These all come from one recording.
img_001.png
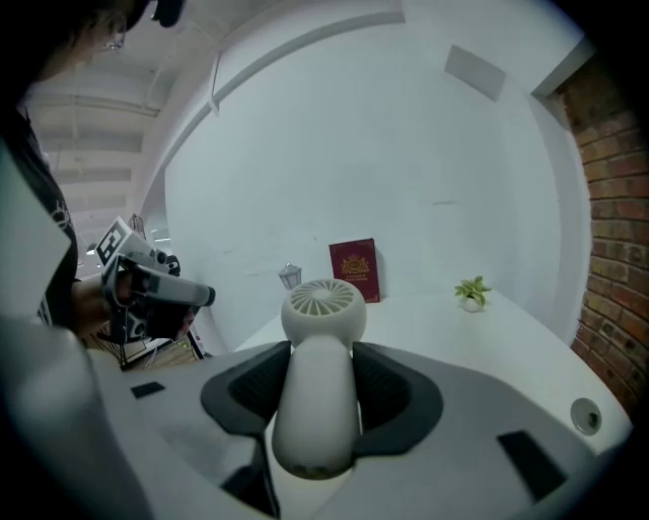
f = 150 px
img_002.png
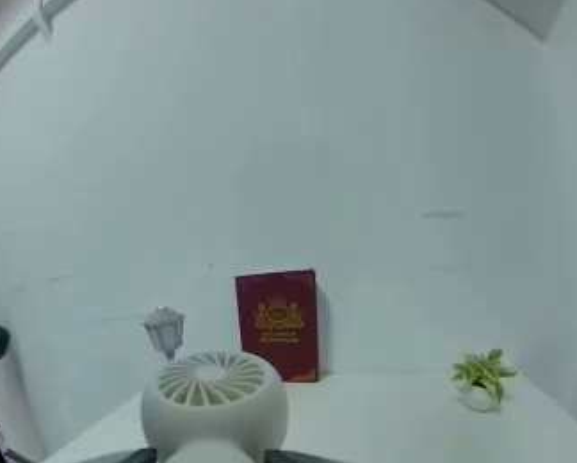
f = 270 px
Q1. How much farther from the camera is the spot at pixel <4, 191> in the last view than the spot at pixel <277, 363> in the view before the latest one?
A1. 62.5 centimetres

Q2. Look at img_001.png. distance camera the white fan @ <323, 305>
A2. 11.6 centimetres

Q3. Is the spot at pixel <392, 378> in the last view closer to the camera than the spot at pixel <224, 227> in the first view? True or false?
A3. True

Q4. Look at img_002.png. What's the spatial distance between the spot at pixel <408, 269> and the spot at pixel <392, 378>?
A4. 21.0 centimetres

